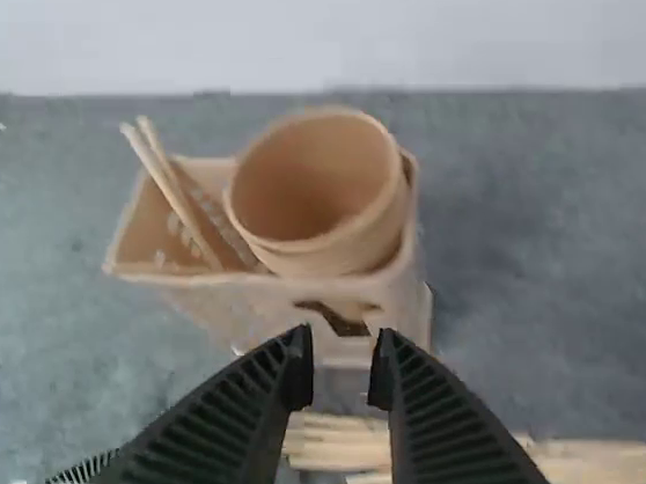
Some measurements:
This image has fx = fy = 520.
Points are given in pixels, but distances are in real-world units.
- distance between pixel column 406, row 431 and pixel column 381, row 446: 10 inches
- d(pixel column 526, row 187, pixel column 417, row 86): 5 inches
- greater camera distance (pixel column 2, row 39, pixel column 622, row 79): pixel column 2, row 39
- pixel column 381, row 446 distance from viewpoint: 13 inches
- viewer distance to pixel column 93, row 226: 20 inches
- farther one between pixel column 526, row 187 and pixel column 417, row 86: pixel column 417, row 86
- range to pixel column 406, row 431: 4 inches
